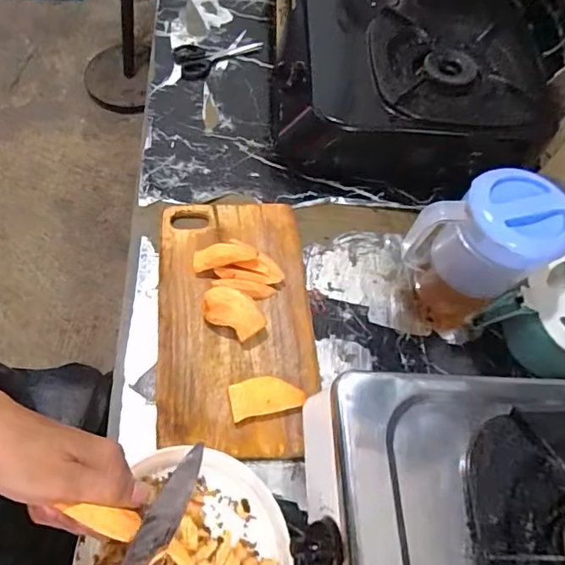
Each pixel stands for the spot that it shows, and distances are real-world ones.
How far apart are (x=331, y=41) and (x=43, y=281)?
0.991 meters

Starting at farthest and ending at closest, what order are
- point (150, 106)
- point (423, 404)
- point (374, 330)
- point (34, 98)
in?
point (34, 98), point (150, 106), point (374, 330), point (423, 404)

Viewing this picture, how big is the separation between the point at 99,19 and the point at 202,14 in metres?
1.181

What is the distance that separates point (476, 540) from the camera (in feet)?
1.442

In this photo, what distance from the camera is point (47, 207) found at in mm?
1468

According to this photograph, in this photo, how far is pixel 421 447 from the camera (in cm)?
46.7

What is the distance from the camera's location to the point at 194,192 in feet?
2.231

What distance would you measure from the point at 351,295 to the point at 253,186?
20.0 centimetres

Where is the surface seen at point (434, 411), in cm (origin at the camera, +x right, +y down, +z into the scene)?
(12.7, 10.9, 47.7)

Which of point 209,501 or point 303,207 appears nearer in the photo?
point 209,501

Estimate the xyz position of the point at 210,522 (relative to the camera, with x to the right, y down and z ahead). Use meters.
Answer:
(-0.076, 0.233, 0.514)

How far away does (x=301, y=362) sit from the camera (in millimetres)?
591

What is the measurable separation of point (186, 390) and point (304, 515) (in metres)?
0.170

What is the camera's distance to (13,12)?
1696 millimetres

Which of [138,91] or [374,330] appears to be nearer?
[374,330]

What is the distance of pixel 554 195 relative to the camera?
0.531 m

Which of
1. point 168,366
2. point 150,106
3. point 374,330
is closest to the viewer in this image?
point 168,366

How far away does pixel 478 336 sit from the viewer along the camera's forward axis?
65.8cm

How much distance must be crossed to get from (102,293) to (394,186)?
36.99 inches

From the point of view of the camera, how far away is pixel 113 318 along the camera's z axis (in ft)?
4.457

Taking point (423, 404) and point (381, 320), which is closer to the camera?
point (423, 404)

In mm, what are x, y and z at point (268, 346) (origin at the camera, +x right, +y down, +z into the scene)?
(-22, 71, 597)

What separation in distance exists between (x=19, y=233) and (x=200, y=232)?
3.329 feet
